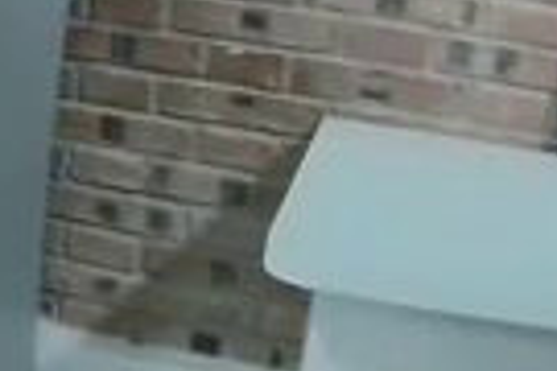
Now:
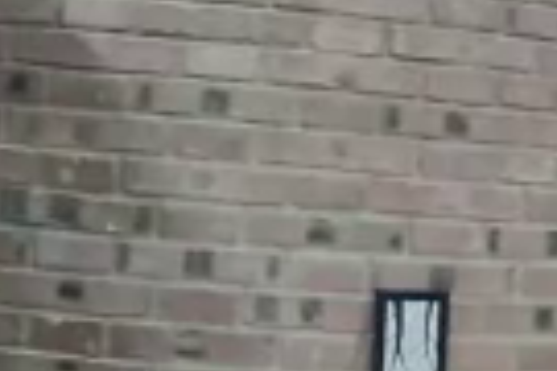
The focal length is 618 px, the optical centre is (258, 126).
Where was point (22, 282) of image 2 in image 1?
[204, 10]
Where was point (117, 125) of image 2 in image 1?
out of view
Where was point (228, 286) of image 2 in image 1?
[422, 27]
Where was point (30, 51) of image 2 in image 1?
out of view
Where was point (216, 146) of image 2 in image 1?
out of view
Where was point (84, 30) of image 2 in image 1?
out of view
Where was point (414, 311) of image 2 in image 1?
out of view
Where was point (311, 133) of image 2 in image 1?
out of view
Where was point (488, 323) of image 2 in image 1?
out of view
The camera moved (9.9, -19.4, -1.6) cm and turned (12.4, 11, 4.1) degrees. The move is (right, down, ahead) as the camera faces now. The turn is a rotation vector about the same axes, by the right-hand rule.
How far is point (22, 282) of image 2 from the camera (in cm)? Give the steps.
In image 1: (204, 10)
Lens distortion: too large to triangulate
Estimated depth ~ 84.9 cm
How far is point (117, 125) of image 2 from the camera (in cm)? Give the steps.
In image 1: out of view, so can't triangulate
Estimated depth ~ 88.1 cm
